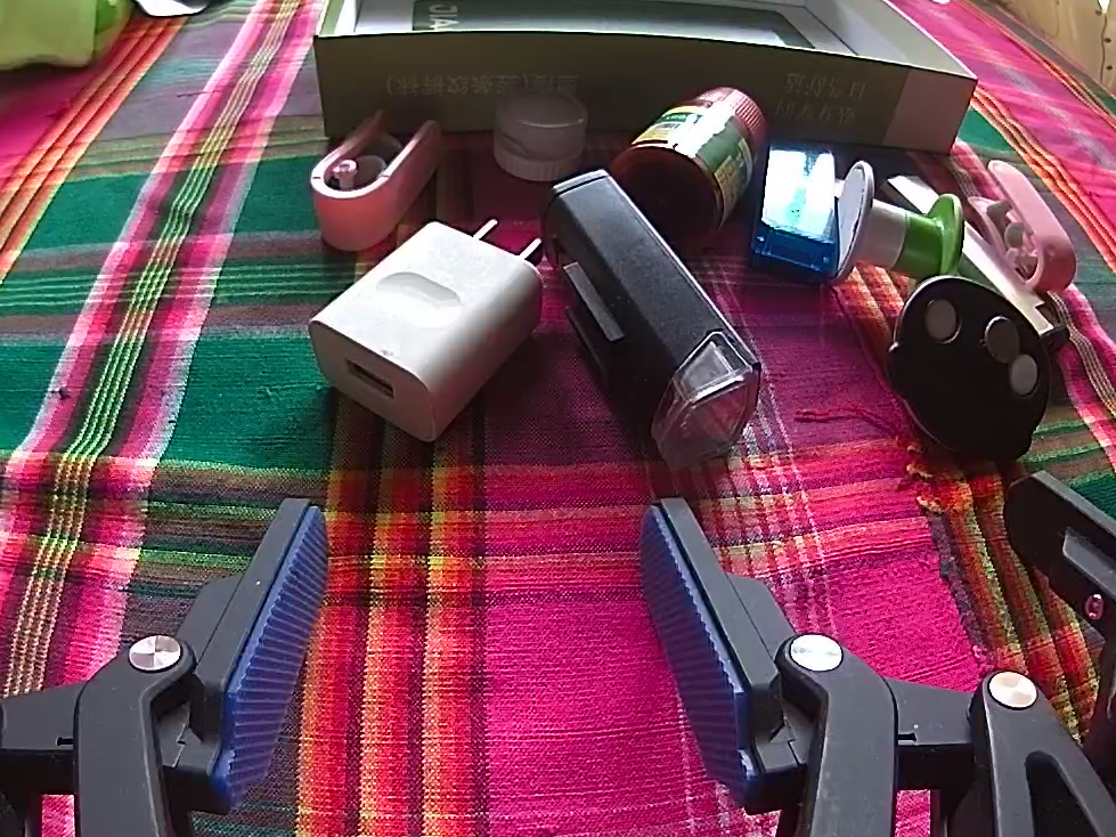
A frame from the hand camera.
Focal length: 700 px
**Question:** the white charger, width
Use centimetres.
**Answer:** 4.3 centimeters

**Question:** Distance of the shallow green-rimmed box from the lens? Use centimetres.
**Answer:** 19.5 centimeters

